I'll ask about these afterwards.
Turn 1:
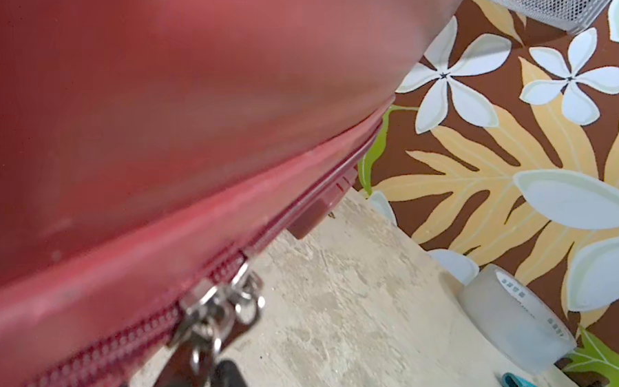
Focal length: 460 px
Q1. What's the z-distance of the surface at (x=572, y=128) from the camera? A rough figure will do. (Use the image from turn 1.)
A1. 66 centimetres

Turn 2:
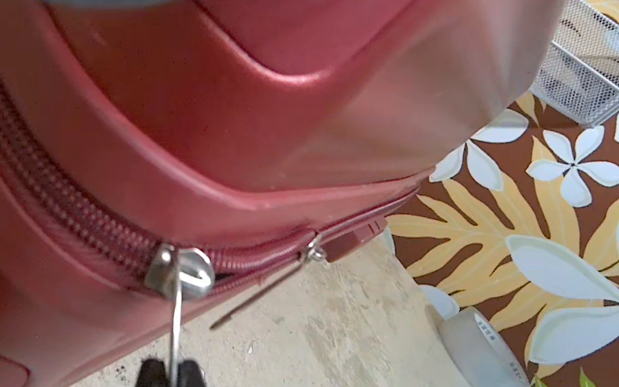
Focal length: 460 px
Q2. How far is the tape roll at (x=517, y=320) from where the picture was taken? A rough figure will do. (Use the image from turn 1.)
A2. 57 centimetres

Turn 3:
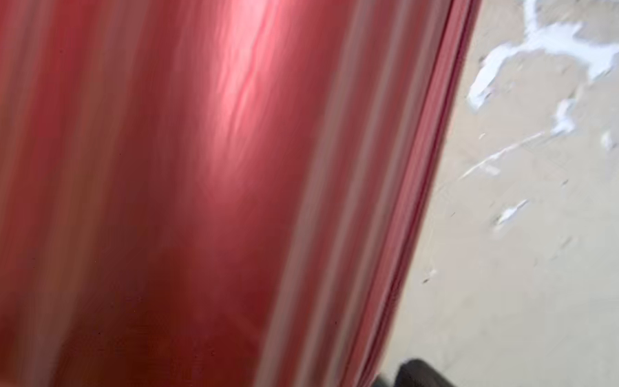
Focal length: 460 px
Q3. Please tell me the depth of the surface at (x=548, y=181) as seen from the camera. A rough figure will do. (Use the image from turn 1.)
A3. 68 centimetres

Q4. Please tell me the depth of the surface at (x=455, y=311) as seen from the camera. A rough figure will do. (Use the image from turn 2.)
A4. 83 centimetres

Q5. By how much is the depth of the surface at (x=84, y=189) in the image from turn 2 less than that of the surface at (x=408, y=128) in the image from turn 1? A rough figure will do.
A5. 63 centimetres

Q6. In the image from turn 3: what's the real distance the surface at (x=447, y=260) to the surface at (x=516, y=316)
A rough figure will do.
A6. 4 centimetres

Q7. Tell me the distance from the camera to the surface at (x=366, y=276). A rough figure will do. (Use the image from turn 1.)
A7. 49 centimetres

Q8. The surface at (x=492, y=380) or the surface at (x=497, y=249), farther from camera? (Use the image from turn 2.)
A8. The surface at (x=497, y=249)

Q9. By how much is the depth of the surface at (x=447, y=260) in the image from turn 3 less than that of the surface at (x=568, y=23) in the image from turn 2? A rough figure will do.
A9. 43 centimetres

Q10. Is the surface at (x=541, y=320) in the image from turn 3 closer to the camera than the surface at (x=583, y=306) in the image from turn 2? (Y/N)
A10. Y

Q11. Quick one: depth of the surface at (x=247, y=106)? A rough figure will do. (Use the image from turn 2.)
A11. 7 centimetres

